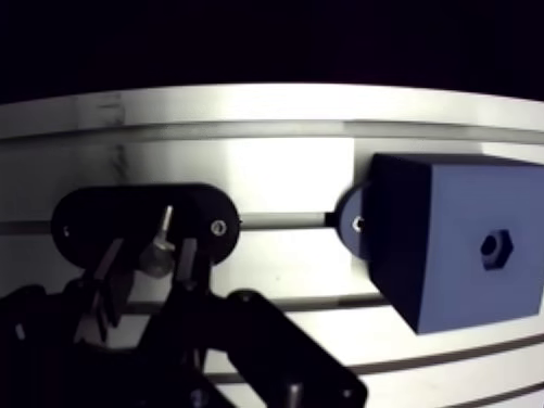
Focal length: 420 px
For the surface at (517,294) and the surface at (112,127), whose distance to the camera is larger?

surface at (112,127)

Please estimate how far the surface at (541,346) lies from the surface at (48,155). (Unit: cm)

37.3

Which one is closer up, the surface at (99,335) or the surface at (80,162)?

surface at (99,335)

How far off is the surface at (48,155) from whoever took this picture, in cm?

20.6

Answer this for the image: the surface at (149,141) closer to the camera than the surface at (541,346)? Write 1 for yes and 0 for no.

1

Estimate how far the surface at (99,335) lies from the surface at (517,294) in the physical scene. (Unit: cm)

18.2

